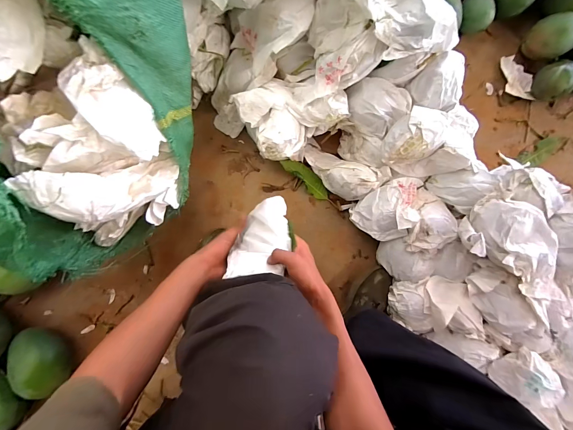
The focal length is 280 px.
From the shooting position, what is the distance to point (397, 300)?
68.2 cm

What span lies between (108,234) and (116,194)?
0.107 metres

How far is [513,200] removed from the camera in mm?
600

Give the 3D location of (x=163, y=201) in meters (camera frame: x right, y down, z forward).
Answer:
(-0.242, -0.027, 0.557)

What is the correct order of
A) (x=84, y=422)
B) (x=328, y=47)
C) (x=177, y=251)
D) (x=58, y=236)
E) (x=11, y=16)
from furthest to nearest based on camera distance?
(x=177, y=251) → (x=328, y=47) → (x=58, y=236) → (x=11, y=16) → (x=84, y=422)

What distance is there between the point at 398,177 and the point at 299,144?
10.10 inches

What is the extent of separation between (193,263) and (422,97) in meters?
0.598

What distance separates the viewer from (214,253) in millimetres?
517

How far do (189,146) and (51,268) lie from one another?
0.321m

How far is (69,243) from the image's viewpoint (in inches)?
20.34

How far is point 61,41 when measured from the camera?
16.99 inches

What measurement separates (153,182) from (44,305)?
0.416m

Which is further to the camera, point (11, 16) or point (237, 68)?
point (237, 68)

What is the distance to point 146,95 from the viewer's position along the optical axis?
480 mm

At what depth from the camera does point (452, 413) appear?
396 mm

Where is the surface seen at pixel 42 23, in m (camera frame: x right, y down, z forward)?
(-0.361, -0.283, 0.416)

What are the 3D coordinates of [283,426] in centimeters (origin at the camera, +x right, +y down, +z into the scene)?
(-0.2, 16.5, 22.4)

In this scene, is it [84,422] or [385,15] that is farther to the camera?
[385,15]

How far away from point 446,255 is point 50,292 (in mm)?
923

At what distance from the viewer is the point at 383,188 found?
66.8cm

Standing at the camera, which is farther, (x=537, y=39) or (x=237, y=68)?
(x=537, y=39)

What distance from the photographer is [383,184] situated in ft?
2.208

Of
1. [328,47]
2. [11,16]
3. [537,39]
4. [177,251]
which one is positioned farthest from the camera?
[537,39]
